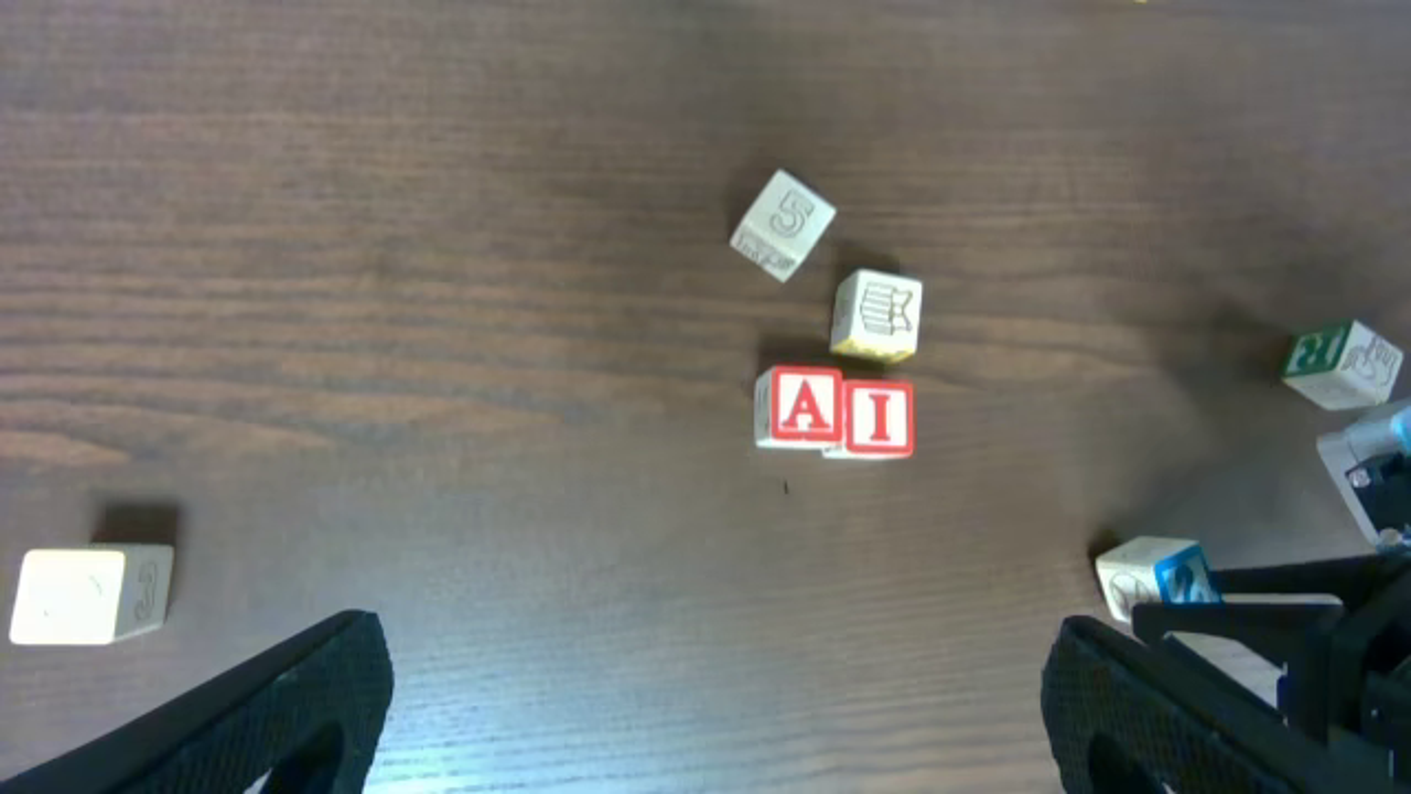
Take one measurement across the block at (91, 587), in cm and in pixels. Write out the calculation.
True size ≈ 3.2 cm
Opposite edges: (91, 548), (91, 645)
Apparent size = 645 − 548 = 97 px
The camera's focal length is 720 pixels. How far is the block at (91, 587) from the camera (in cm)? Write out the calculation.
Depth = focal length × true size ÷ apparent size = 720 × 3.2 ÷ 97 = 23.8 cm
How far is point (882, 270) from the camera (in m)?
0.332
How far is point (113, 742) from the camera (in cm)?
6.0
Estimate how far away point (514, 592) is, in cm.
28.7
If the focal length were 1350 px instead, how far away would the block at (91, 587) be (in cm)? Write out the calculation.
Depth = focal length × true size ÷ apparent size = 1350 × 3.2 ÷ 97 = 44.5 cm
